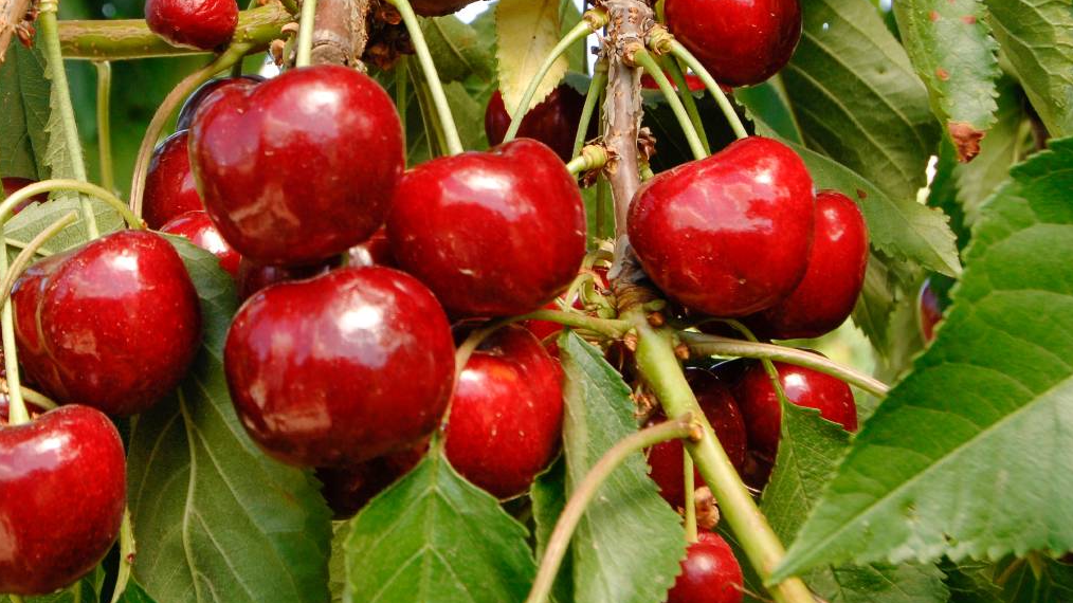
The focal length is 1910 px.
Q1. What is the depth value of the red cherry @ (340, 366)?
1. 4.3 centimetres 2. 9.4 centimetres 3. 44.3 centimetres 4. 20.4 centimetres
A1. 4. 20.4 centimetres

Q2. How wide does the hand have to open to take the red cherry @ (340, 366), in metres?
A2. 0.025 metres

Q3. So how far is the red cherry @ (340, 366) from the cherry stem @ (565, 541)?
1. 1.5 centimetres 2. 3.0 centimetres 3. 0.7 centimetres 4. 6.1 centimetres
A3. 2. 3.0 centimetres

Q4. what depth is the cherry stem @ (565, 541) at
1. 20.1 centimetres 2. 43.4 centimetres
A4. 1. 20.1 centimetres

